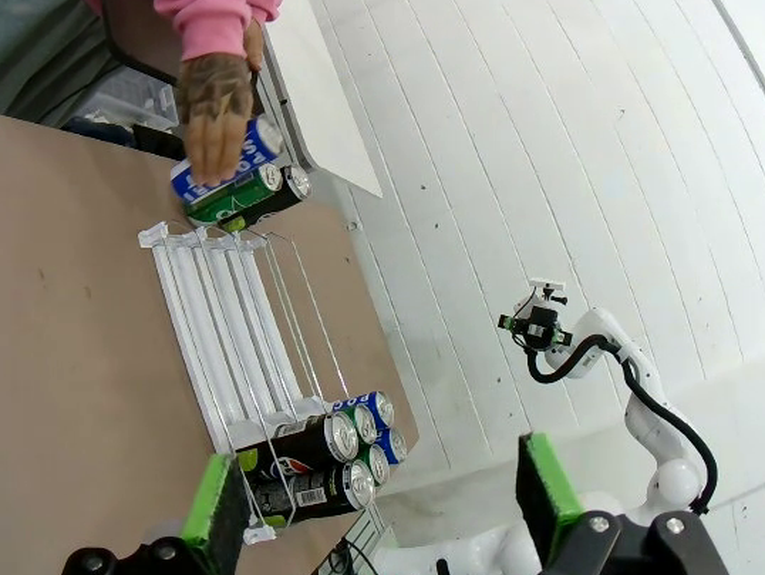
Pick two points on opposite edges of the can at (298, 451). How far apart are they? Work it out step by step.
Physical span ≈ 5.7 cm
Edge pixels: (290, 422), (305, 473)
Span in the image = √((305 - 290)² + (473 - 422)²) = 53 px
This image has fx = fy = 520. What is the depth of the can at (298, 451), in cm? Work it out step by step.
Depth = focal length · physical span / span in the image = 520 · 5.7 / 53 = 55.9 cm
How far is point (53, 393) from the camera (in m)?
0.37
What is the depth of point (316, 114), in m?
1.35
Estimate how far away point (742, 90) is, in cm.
174.3
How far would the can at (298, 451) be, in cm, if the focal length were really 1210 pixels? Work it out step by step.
Depth = focal length · physical span / span in the image = 1210 · 5.7 / 53 = 130.1 cm
